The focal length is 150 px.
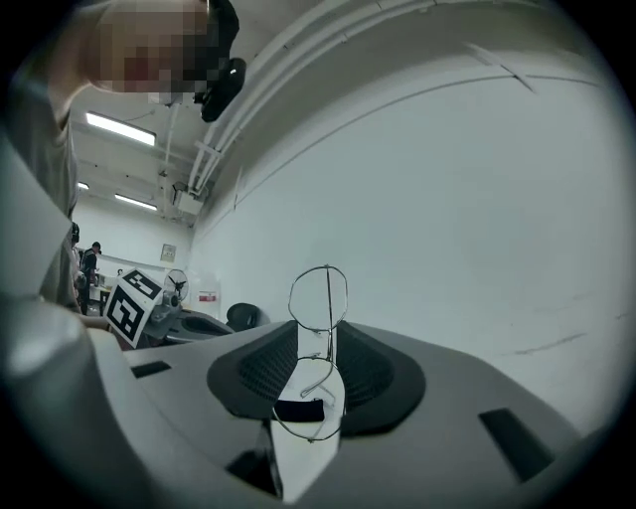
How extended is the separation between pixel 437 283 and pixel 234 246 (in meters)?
1.474

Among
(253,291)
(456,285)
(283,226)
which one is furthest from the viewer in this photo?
(253,291)

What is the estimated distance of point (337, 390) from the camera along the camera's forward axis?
471mm

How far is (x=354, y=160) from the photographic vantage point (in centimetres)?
60.2

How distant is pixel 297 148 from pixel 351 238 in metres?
0.808

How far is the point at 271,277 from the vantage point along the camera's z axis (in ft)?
2.713

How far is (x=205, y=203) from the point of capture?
10.424 ft

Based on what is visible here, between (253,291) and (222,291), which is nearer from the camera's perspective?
(253,291)

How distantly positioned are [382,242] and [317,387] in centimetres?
66.3

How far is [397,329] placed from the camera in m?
0.403

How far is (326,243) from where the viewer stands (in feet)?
2.056

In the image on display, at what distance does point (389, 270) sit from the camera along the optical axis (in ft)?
1.487

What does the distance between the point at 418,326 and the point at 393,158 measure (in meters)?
0.591

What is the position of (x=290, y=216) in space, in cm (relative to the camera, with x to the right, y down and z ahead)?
(-15.8, -19.9, 81.1)

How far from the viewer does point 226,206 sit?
1763mm

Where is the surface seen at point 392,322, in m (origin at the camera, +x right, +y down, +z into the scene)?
(0.227, 0.220, 0.417)

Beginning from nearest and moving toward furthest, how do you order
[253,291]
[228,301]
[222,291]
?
1. [253,291]
2. [228,301]
3. [222,291]

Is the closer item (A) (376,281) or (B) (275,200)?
(A) (376,281)

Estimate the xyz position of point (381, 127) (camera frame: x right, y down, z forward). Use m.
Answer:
(0.279, -0.562, 0.536)

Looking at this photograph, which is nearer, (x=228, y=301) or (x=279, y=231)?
(x=279, y=231)

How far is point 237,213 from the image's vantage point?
1.420 m

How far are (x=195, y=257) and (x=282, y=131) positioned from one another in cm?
336.8

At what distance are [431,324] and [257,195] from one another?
1.343 m
